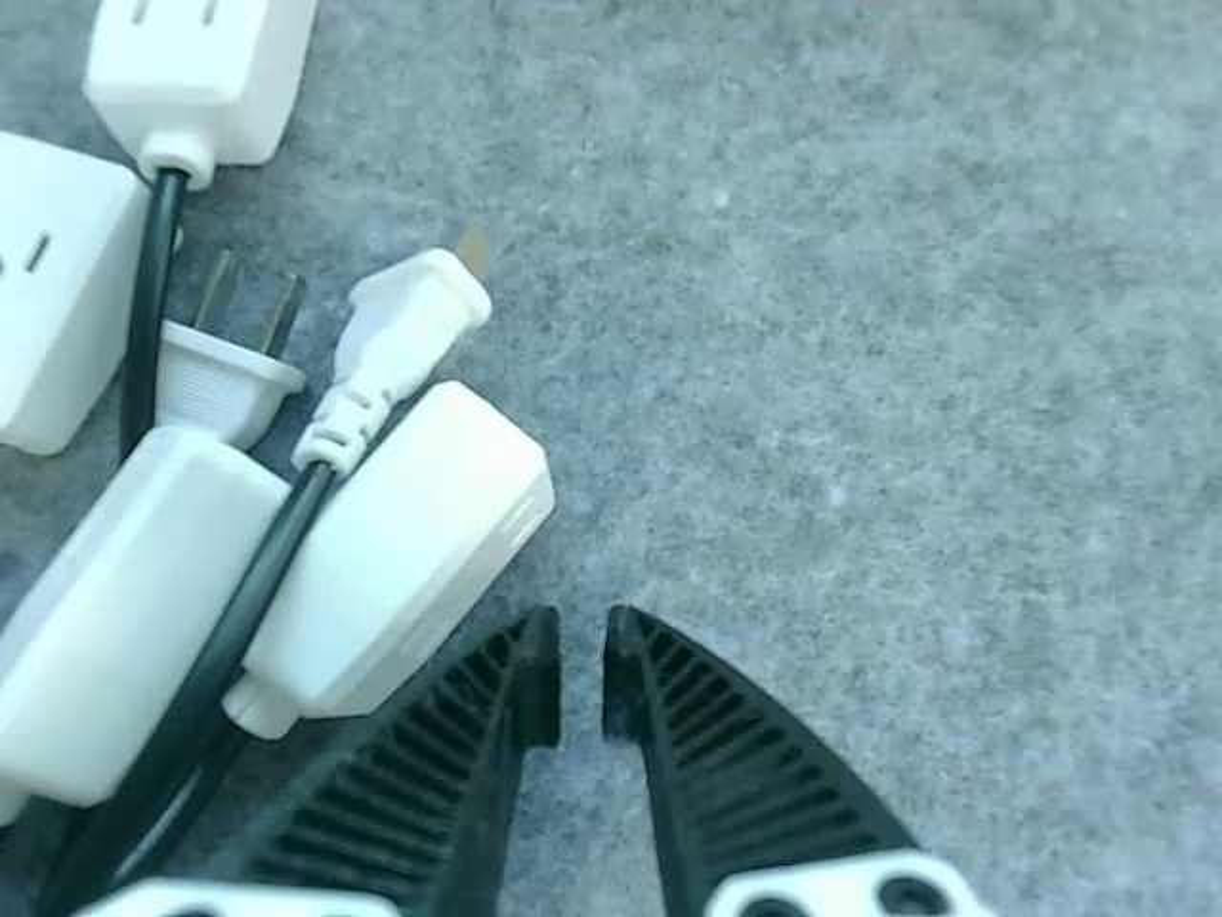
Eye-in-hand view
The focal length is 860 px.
the white block at pixel (392, 554) breadth (m): 0.024
the white block at pixel (392, 554) longest visible dimension (m): 0.047
range to the white plug at pixel (401, 316) (m): 0.132
lens-to-white block at pixel (392, 554) distance (m): 0.116
